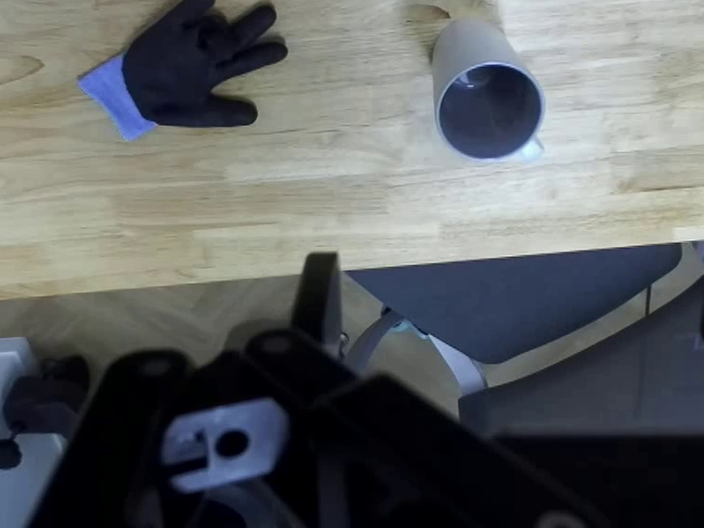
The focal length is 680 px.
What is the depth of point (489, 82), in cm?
63.1
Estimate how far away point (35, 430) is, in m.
1.601
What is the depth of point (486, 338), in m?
1.117
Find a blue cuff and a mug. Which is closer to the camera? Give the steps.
Blue cuff: pixel (119, 97), depth ≈ 63.3 cm
Mug: pixel (459, 49), depth ≈ 54.8 cm
Comparison: 54.8 < 63.3
Closer to the camera: mug
